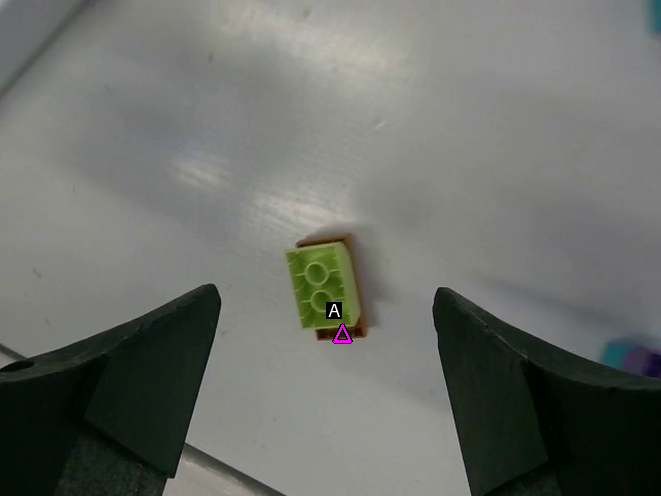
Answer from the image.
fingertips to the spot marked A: 4.3 inches.
